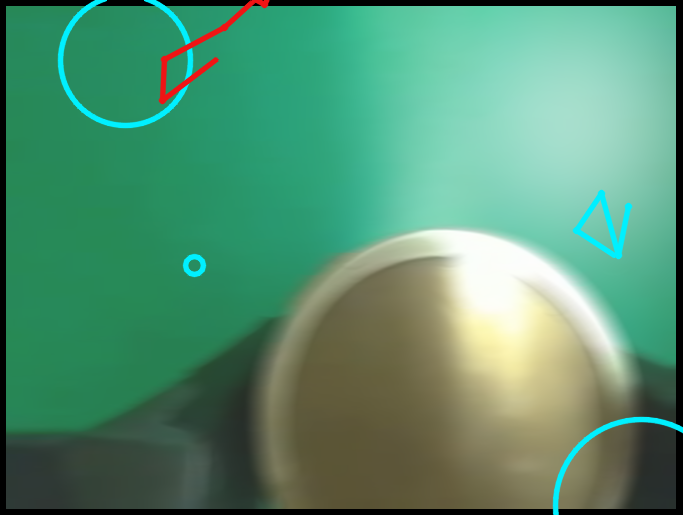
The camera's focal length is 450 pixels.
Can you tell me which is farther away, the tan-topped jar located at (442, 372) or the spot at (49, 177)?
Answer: spot at (49, 177)
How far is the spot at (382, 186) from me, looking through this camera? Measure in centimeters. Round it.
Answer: 19
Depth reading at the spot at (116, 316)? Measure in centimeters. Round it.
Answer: 18
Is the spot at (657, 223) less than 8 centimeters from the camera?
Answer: No.
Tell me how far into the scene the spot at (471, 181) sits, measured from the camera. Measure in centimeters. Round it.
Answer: 19
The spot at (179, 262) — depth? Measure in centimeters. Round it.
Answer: 18
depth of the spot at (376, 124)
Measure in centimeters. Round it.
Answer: 19
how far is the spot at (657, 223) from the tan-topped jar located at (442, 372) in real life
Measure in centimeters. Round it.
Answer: 18
